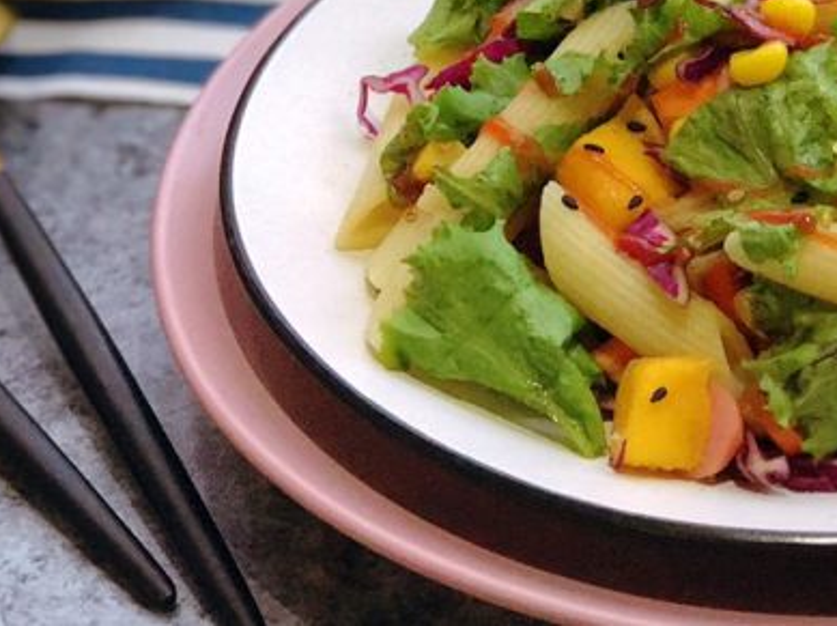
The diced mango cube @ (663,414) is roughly 0.6 inches across.
